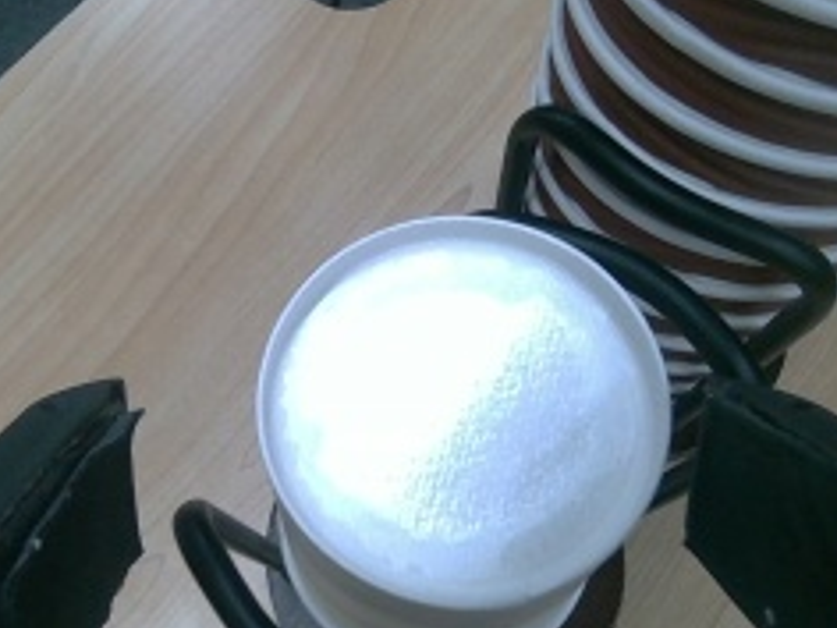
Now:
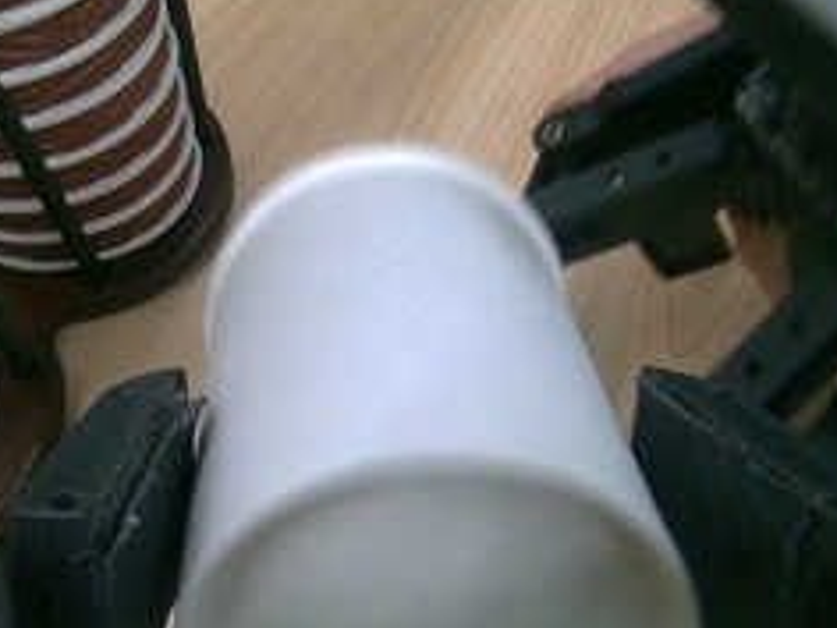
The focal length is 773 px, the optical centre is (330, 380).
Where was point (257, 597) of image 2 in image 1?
out of view
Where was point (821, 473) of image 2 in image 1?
on the gripper
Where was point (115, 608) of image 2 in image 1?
on the gripper
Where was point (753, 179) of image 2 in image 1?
out of view
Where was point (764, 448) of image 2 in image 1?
on the gripper
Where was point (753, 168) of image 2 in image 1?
out of view
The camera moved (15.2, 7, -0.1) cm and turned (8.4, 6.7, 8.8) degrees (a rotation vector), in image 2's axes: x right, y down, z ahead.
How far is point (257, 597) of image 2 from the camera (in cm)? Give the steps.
In image 1: out of view, so can't triangulate
Depth ~ 7.2 cm
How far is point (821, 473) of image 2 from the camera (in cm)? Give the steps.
In image 1: it moves with the camera, so can't triangulate
Depth ~ 7.1 cm
